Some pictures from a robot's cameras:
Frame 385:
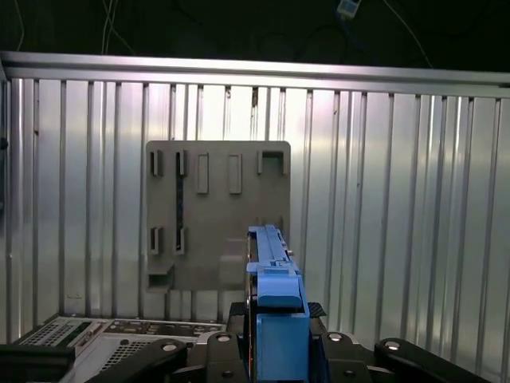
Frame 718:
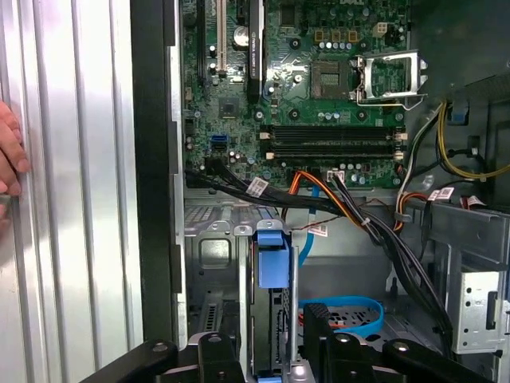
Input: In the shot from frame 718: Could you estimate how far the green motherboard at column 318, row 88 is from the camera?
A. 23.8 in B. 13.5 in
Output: B
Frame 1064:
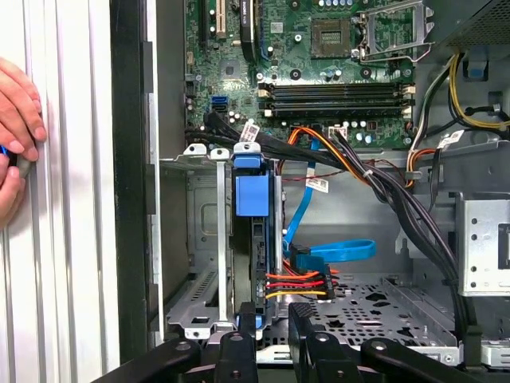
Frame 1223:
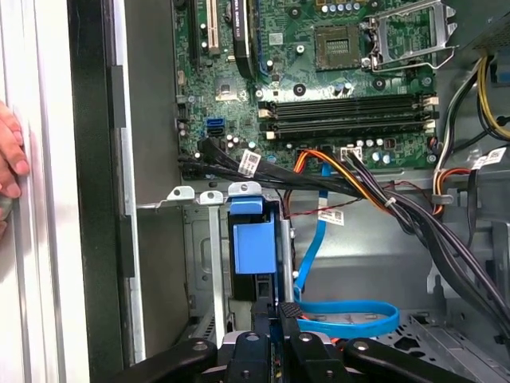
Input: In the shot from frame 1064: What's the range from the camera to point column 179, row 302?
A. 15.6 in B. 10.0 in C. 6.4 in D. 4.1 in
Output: B
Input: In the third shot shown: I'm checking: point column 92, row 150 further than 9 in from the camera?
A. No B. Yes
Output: B
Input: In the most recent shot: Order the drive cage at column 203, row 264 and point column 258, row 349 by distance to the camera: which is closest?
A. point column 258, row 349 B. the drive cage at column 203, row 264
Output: A
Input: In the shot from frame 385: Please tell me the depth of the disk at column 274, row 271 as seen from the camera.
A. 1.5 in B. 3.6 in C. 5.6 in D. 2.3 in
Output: C
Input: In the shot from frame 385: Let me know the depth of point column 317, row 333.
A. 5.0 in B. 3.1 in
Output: A
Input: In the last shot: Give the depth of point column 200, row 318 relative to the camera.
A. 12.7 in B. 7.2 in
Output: A
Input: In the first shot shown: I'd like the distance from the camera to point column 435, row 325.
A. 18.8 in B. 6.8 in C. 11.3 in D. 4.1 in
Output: A
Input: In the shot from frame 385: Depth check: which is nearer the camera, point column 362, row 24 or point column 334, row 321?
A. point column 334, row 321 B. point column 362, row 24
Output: A
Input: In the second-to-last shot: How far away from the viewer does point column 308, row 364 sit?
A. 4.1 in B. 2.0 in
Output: A
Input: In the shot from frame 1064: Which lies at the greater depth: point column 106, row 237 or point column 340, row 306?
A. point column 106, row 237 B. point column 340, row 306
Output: A
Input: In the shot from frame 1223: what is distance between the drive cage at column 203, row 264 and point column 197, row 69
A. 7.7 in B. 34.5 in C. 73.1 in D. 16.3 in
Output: A
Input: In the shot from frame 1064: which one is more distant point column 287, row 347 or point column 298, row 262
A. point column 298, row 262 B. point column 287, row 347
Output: A
